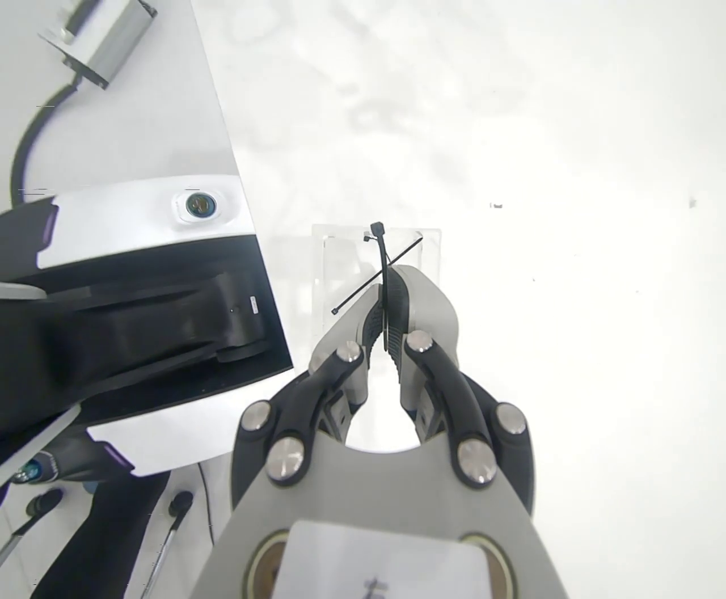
Which is nearer to the camera, would you say: the spot at (152,241) or the spot at (339,161)?
The spot at (339,161)
Which is nearer to the camera, would you say: the spot at (136,374) or the spot at (110,141)?
The spot at (136,374)
Which is nearer to the camera, would you say: the spot at (479,316) or the spot at (224,159)?
The spot at (479,316)
How far is the spot at (247,306) from me, looking through this camera in cm? Round it.
Approximately 59 cm
How long would a straight line from the spot at (247,306) to the spot at (110,141) be in cm? Round it.
Approximately 75 cm
